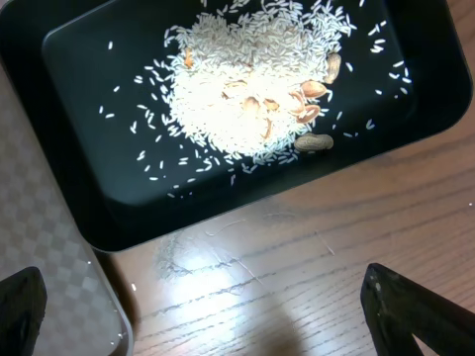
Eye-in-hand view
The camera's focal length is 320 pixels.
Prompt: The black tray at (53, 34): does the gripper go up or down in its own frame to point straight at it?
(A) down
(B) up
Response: (B) up

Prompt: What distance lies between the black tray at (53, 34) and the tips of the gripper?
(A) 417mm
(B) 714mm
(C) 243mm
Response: (C) 243mm

